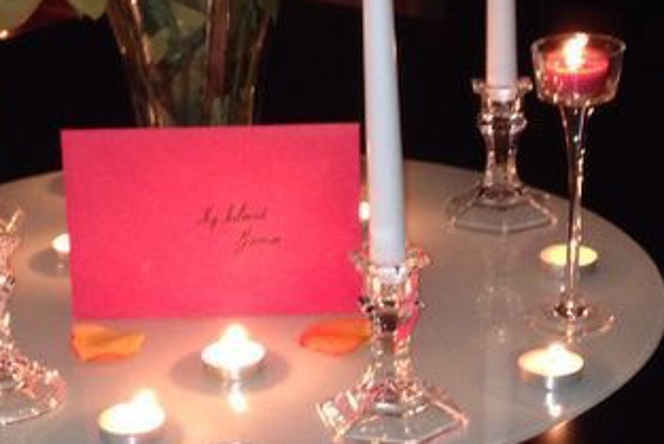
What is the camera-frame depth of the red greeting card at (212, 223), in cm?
129.6
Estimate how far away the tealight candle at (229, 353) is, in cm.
127.0
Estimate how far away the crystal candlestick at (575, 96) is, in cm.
131.8
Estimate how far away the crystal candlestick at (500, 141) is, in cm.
151.9
